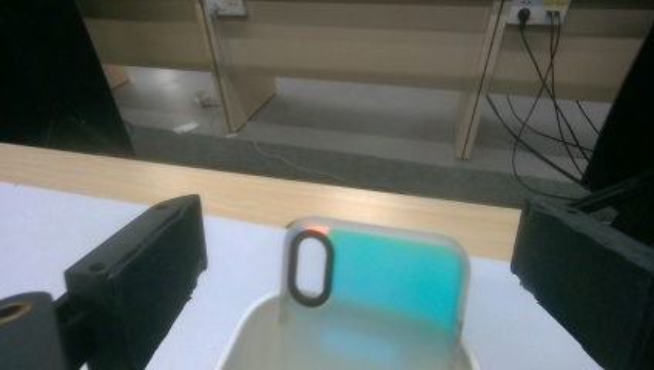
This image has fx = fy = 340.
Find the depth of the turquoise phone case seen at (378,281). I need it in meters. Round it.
The depth is 0.13 m.
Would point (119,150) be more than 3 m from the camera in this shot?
No
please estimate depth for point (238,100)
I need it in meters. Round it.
Around 1.80 m.
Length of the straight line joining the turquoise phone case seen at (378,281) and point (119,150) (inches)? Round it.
roughly 61 in
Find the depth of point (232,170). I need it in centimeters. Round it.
Close to 155 cm.
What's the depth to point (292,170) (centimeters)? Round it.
Point (292,170) sits about 155 cm away.
